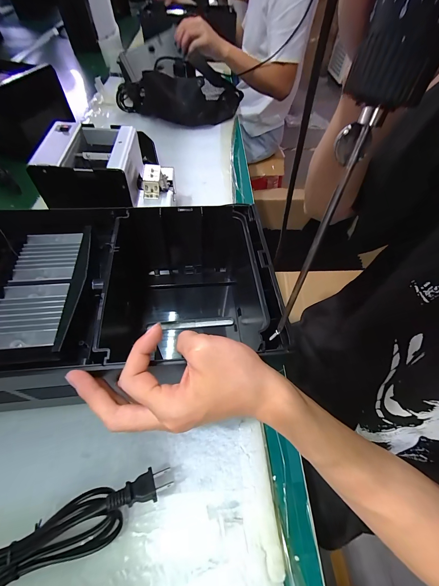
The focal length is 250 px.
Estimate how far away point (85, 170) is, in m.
0.355
